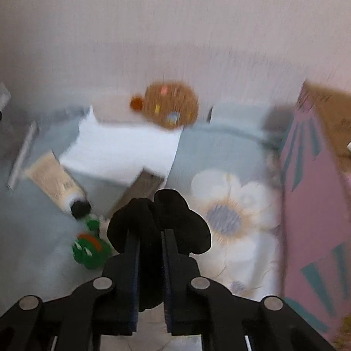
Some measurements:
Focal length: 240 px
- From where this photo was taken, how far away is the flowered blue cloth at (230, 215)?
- 21.3 centimetres.
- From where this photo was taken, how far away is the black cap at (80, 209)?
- 19.2 centimetres.
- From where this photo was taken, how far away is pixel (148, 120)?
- 26.9 centimetres.
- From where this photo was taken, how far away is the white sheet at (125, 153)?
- 25.1 centimetres.
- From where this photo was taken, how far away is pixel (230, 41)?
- 22.2 centimetres.
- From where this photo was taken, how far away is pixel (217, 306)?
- 6.7 centimetres.
